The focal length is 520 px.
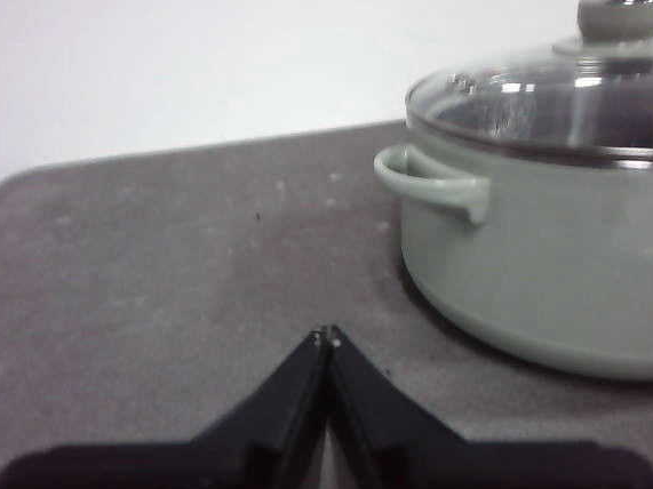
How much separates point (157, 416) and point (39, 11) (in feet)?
2.053

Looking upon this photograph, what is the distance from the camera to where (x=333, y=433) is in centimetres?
11.7

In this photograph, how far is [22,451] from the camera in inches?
11.29

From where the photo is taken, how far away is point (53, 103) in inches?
29.02

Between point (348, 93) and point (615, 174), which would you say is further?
point (348, 93)

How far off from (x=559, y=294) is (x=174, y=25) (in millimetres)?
648

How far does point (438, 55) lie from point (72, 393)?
0.678 meters

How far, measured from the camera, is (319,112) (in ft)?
2.634

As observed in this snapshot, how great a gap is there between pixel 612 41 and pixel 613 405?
0.200m

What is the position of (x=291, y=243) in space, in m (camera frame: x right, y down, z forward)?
(-0.033, -0.001, 0.476)

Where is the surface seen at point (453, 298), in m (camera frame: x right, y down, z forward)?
(0.076, 0.033, 0.312)

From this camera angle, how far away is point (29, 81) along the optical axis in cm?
71.9

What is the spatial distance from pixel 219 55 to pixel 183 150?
148 mm

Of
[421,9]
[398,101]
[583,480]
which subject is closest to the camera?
[583,480]

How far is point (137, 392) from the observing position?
0.321m

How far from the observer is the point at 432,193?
26.4 centimetres

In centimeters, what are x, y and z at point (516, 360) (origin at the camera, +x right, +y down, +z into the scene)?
(11.4, 7.0, 31.4)

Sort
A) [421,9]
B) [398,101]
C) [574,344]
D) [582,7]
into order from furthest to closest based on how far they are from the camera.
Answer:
[398,101]
[421,9]
[582,7]
[574,344]

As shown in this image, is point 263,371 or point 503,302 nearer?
point 503,302

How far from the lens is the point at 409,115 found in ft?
1.032

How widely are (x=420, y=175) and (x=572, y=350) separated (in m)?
0.124

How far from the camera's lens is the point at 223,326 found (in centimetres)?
37.3

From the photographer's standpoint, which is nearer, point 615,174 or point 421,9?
point 615,174
